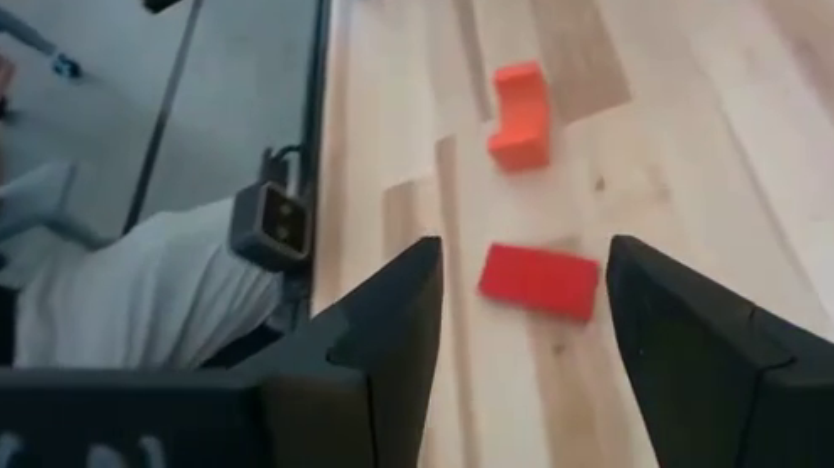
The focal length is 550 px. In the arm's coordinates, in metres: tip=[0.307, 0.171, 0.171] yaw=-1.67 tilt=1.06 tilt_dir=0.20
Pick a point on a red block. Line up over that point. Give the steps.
Red block: pixel (539, 280)
Going straight down, the gripper lands at: (685, 422)
Error right in the image ≈ -0.055 m
Error up in the image ≈ 0.070 m
Image right, in the arm's axes = (cos(yaw), sin(yaw)) = (cos(-1.67), sin(-1.67)) = (-0.099, -0.995)
Image up, in the arm's axes = (-sin(yaw), cos(yaw)) = (0.995, -0.099)
Move = error right × image right + error up × image up = -0.055 × (-0.099, -0.995) + 0.070 × (0.995, -0.099) = (0.075, 0.048) m
Goal = tip + move = (0.307, 0.171) + (0.075, 0.048) = (0.382, 0.219) m
Distance to move = √(0.075² + 0.048²) = 0.089 m
Lined up before moving (within 0.02 m)? 0.089 ≥ 0.02, so no
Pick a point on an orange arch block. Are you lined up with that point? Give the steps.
Orange arch block: pixel (518, 115)
Going straight down, the gripper lands at: (685, 422)
Error right in the image ≈ -0.061 m
Error up in the image ≈ 0.182 m
Image right, in the arm's axes = (cos(yaw), sin(yaw)) = (cos(-1.67), sin(-1.67)) = (-0.099, -0.995)
Image up, in the arm's axes = (-sin(yaw), cos(yaw)) = (0.995, -0.099)
Move = error right × image right + error up × image up = -0.061 × (-0.099, -0.995) + 0.182 × (0.995, -0.099) = (0.187, 0.043) m
Goal = tip + move = (0.307, 0.171) + (0.187, 0.043) = (0.494, 0.214) m
Distance to move = √(0.187² + 0.043²) = 0.192 m
Lined up (within 0.02 m)? 0.192 ≥ 0.02, so no
